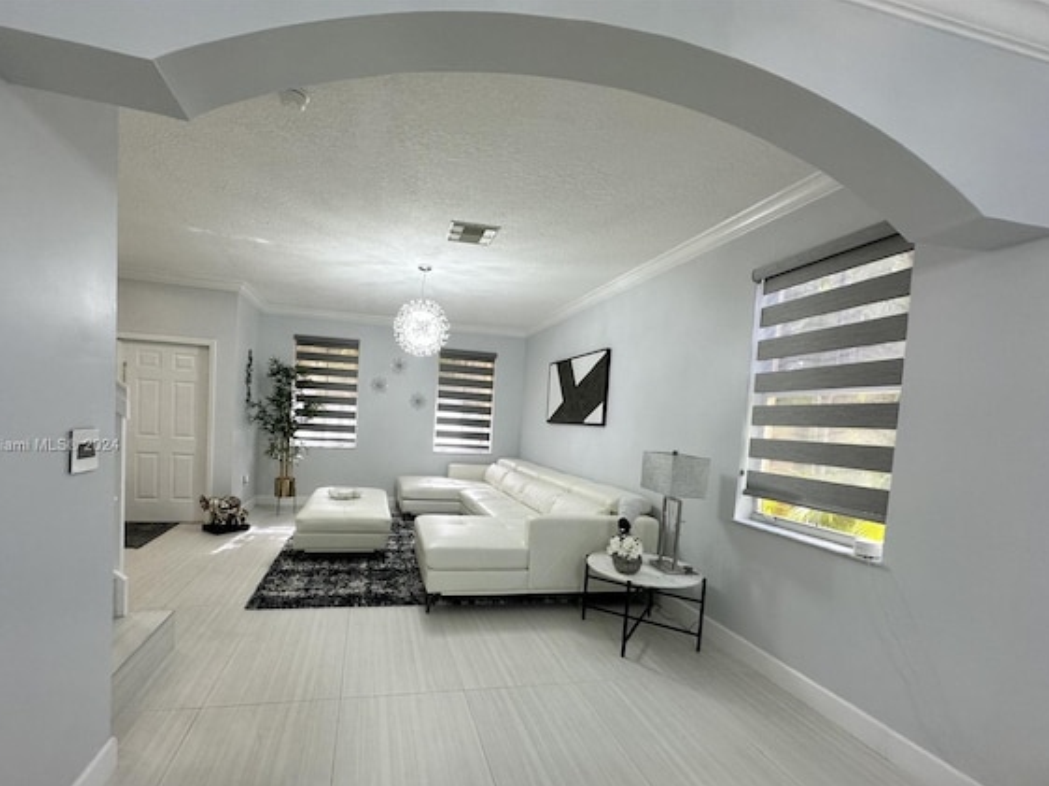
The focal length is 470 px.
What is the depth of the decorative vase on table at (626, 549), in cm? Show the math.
Opposite edges: (617, 520), (639, 569)
Physical span ~ 30.5 cm
Apparent span = sqrt((639 - 617)**2 + (569 - 520)**2) = 54 px
Depth = focal length * physical span / apparent span = 470 * 30.5 / 54 = 265.5 cm
